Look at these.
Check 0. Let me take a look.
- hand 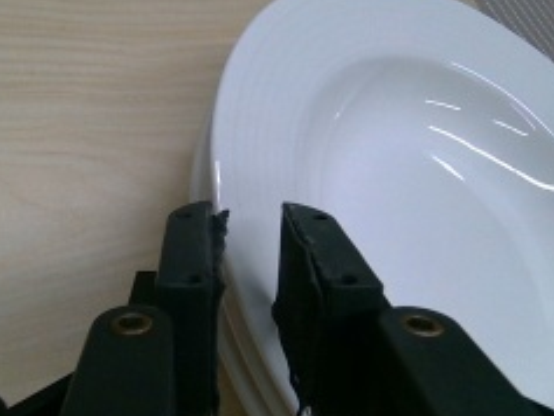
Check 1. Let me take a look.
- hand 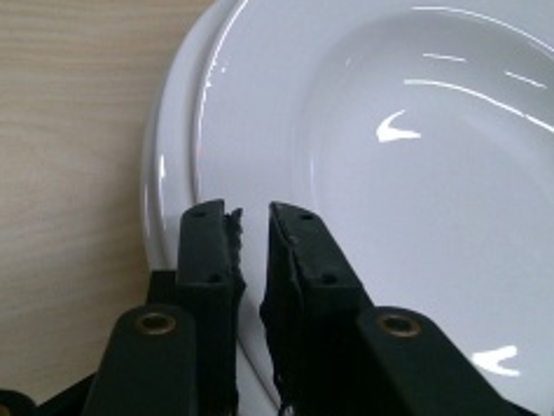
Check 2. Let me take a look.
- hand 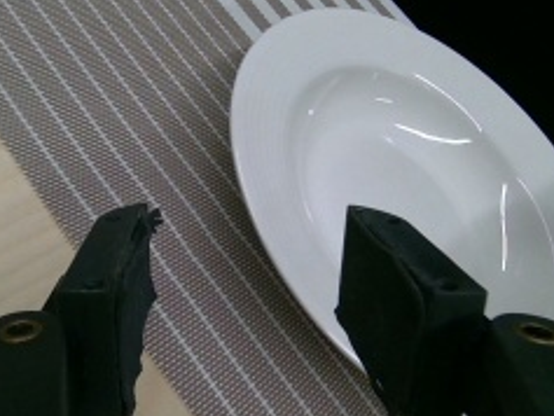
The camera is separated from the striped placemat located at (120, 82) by 8.8in.
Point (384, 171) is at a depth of 11.0in.
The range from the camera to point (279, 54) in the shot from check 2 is 9.3in.
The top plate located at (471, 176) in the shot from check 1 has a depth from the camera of 8.4in.
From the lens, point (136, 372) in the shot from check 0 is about 2.3in away.
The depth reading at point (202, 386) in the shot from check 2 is 7.0in.
